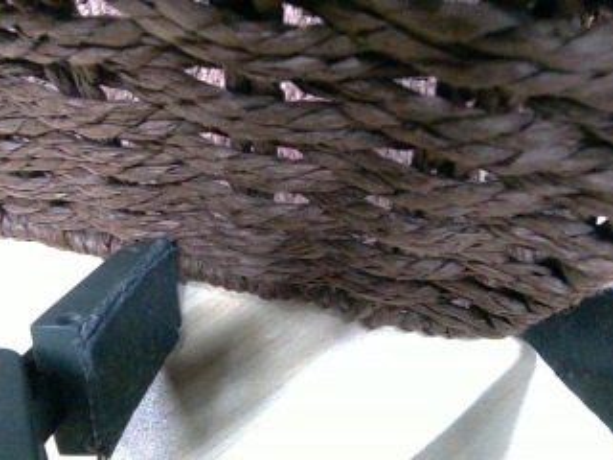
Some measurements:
(1) Work out how far the pale wooden table at (328,393) is from the camera's viewpoint. (Unit: cm)
Solution: approx. 9.7 cm
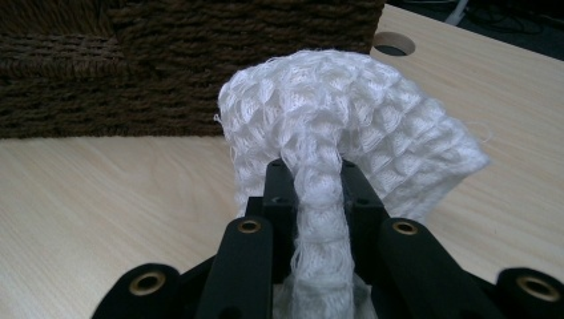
(2) Work out how far the white waffle cloth at (346,125) is from the camera's viewpoint. (Unit: cm)
Solution: approx. 9.7 cm
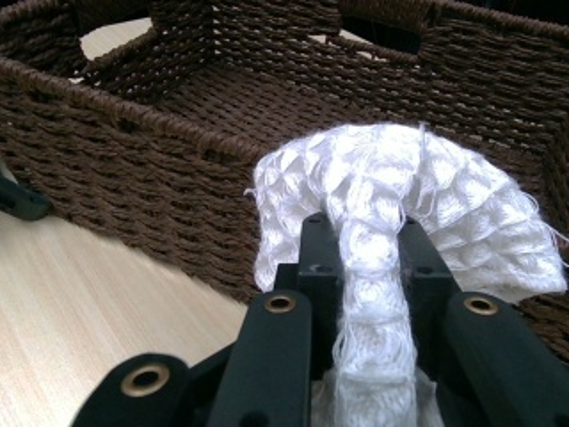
(3) Work out how far the basket wall at (121,178) is from the camera's viewpoint. (Unit: cm)
Solution: approx. 21.6 cm
